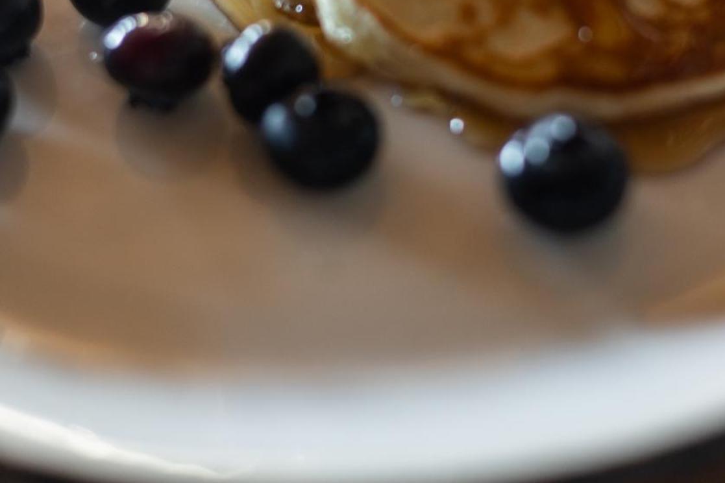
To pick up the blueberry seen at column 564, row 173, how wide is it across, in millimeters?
16 mm
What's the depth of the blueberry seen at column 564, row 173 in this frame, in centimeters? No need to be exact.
23 cm
